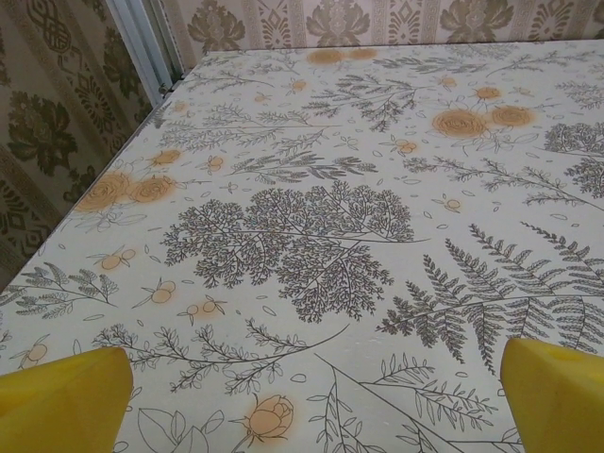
> Camera-to-pixel <357, 383> range?
~16.3 cm
> Camera-to-pixel <425, 24> range?
~38.5 cm
> Camera-to-pixel <477, 23> range?
~37.6 cm
